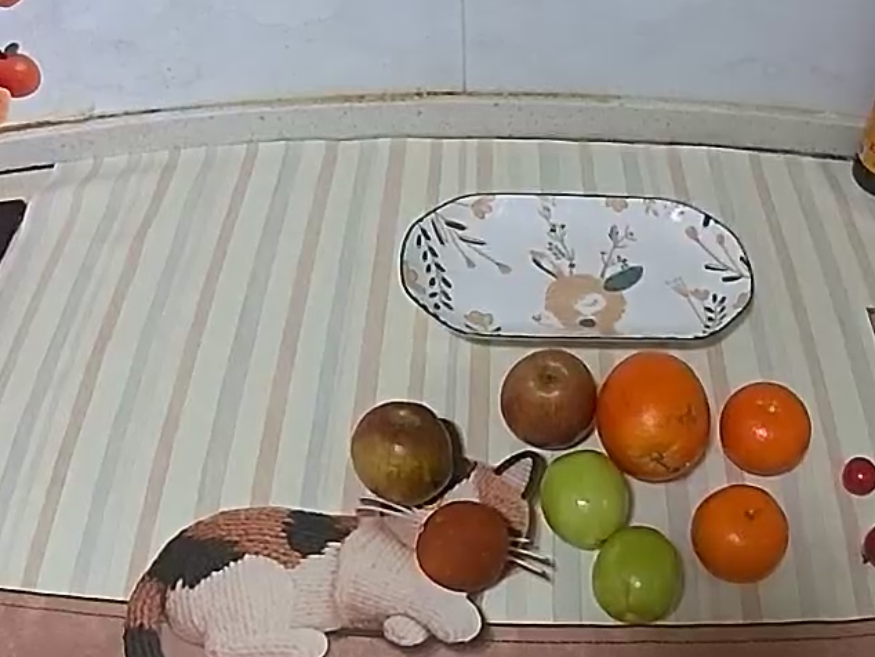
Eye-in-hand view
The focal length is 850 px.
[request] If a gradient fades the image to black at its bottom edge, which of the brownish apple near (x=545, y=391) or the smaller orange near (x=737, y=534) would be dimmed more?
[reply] The smaller orange
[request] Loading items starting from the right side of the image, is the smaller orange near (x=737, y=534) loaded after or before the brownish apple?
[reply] Before
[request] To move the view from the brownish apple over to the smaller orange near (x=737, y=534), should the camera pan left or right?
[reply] Right
